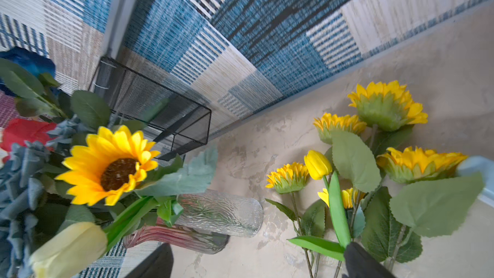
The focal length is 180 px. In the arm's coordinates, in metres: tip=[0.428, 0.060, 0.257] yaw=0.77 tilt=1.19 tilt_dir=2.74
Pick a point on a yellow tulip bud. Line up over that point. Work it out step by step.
Yellow tulip bud: pixel (79, 245)
Spot straight below the gripper: (388, 270)
Error right in the image ≈ -0.135 m
Error up in the image ≈ 0.009 m
Image right, in the arm's axes = (cos(yaw), sin(yaw)) = (cos(0.77), sin(0.77)) = (0.718, 0.696)
Image up, in the arm's axes = (-sin(yaw), cos(yaw)) = (-0.696, 0.718)
Move = error right * image right + error up * image up = -0.135 * (0.718, 0.696) + 0.009 * (-0.696, 0.718) = (-0.103, -0.087) m
Target = tip + move = (0.428, 0.060) + (-0.103, -0.087) = (0.325, -0.027) m
Distance to move = sqrt((-0.103)^2 + (-0.087)^2) = 0.135 m
Lined up already (within 0.02 m)? 0.135 >= 0.02, so no
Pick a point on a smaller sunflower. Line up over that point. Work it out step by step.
Smaller sunflower: pixel (419, 164)
Spot straight below the gripper: (388, 270)
Error right in the image ≈ 0.077 m
Error up in the image ≈ 0.094 m
Image right, in the arm's axes = (cos(yaw), sin(yaw)) = (cos(0.77), sin(0.77)) = (0.718, 0.696)
Image up, in the arm's axes = (-sin(yaw), cos(yaw)) = (-0.696, 0.718)
Move = error right * image right + error up * image up = 0.077 * (0.718, 0.696) + 0.094 * (-0.696, 0.718) = (-0.010, 0.121) m
Target = tip + move = (0.428, 0.060) + (-0.010, 0.121) = (0.418, 0.181) m
Distance to move = sqrt((-0.010)^2 + 0.121^2) = 0.121 m
Lined up already (within 0.02 m)? 0.121 >= 0.02, so no
